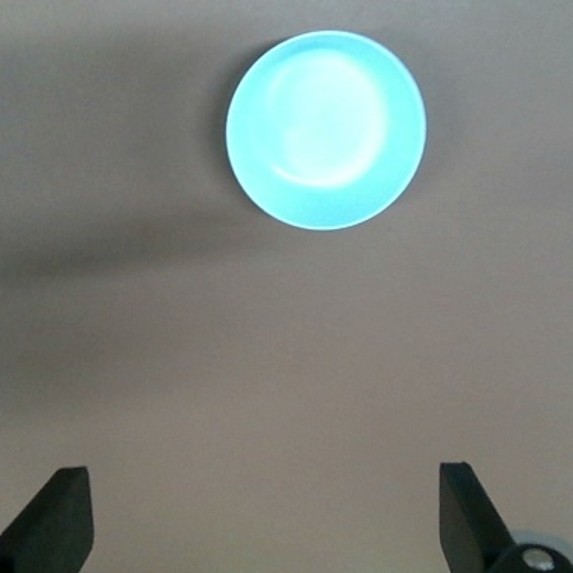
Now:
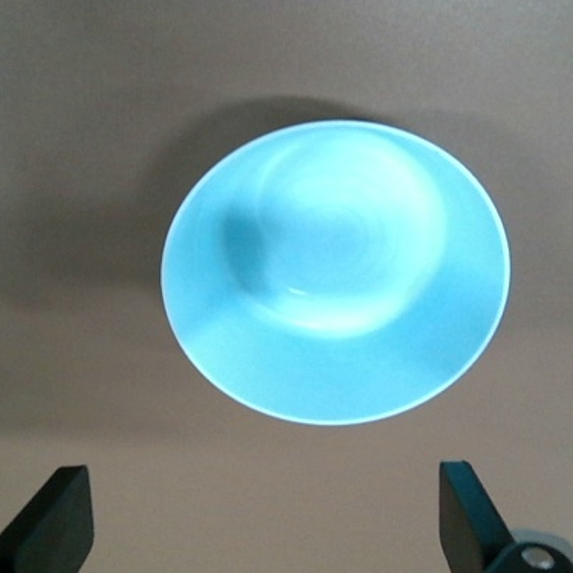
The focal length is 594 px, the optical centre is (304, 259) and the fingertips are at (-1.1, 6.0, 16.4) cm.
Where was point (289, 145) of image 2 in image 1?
[287, 63]
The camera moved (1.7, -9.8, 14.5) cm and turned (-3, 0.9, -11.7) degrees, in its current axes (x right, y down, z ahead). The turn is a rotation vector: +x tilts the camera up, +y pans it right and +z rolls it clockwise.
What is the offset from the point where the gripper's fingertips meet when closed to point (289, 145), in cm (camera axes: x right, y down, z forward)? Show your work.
Match in image 1: (287, 63)
Lens distortion: small
With the camera's turn undone = (287, 63) rotated by (3, -0.9, 11.7) degrees = (321, 28)
Disparity in y = 28 − 145 = -117 px
Pixels from centre = 28 − 259 = -231 px
Depth = (focal length × move down − pixels from centre × move ahead) / disparity = (594 × (-9.8) − (-231) × 14.5) / (-117) = (-5821.2 − (-3349.5)) / (-117) = -2471.7 / (-117) = 21.1 cm
Right of the camera = (x − centre x) × depth / focal length = (289 − 304) × 21.1 / 594 = -0.5 cm
Down from the camera = (y − centre y) × depth / focal length = (145 − 259) × 21.1 / 594 = -4.0 cm
Offset = (right, down, depth) − fingertips = (-0.5, -4.0, 21.1) − (-1.1, 6.0, 16.4) = (0.6, -10.0, 4.7) cm
Between the fingers? no
